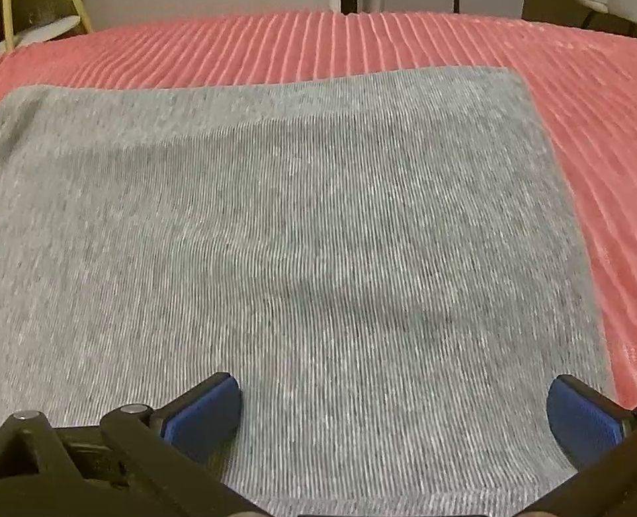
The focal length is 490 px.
(1) the depth at the point at column 622, row 456? Use a full sentence.
Solution: The point at column 622, row 456 sits 2.6 inches from the camera.
(2) Please tell me the depth of the point at column 130, row 427 as seen from the camera. Use a full sentence.
Solution: From where the picture was taken, the point at column 130, row 427 is about 3.4 inches away.
(3) Let me know the depth of the point at column 540, row 15. Use a full sentence.
Solution: The point at column 540, row 15 sits 50.6 inches from the camera.
(4) How far is the point at column 56, row 22 from the point at column 603, row 211? Use a full sentence.
Solution: The Euclidean distance from the point at column 56, row 22 to the point at column 603, row 211 measures 83.2 inches.
(5) Of the two, the point at column 204, row 510 and the point at column 603, row 211, which is closest to the camera? Use a full sentence.
Solution: Of the point at column 204, row 510 and the point at column 603, row 211, the camera is closer to the point at column 204, row 510.
(6) Who's closer to the camera, the point at column 183, row 498 or the point at column 56, row 22? Use a full sentence.
Solution: Weighing the point at column 183, row 498 against the point at column 56, row 22 for camera distance, the nearer is the point at column 183, row 498.
